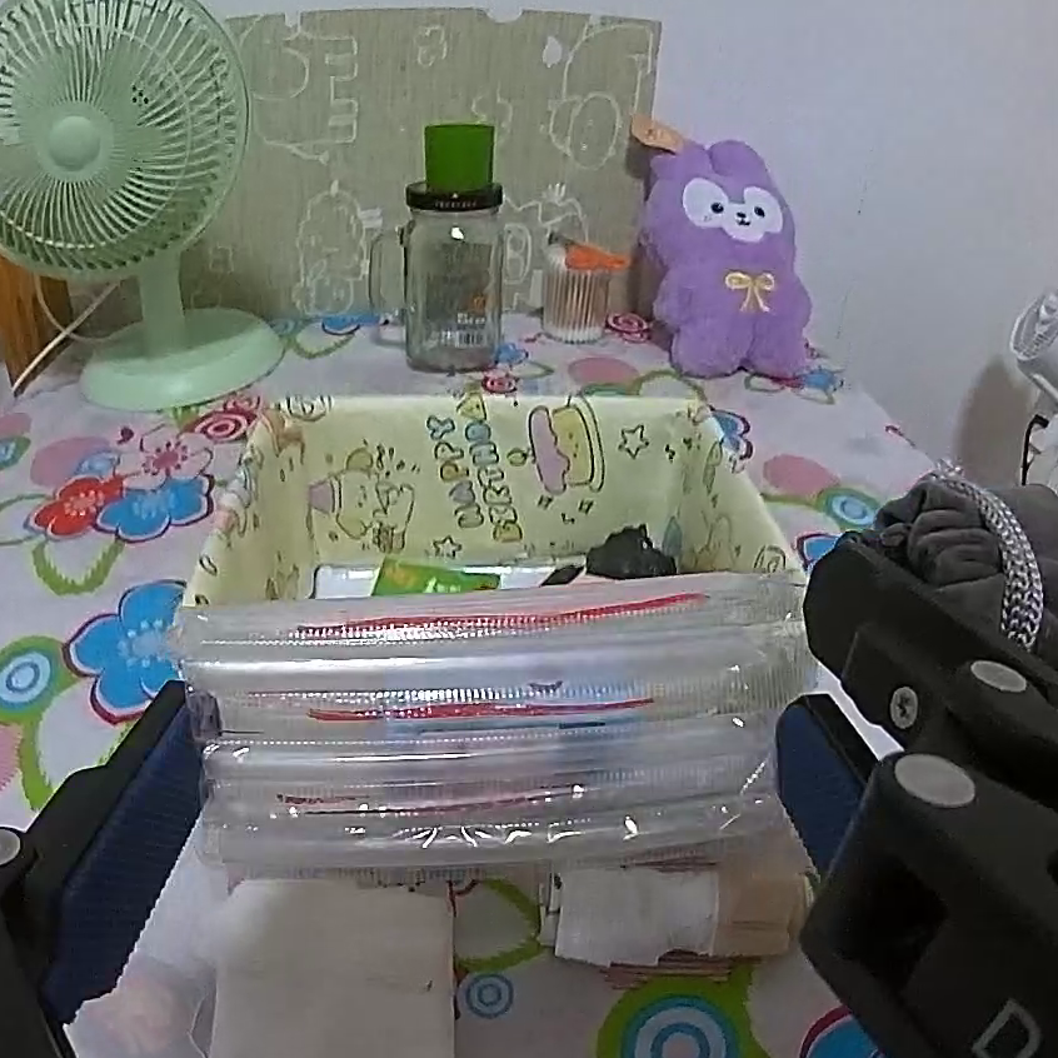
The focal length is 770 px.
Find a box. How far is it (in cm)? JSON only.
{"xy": [488, 483], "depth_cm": 34.5}
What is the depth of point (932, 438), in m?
0.83
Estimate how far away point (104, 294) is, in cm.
66.2
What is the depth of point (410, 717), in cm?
10.9
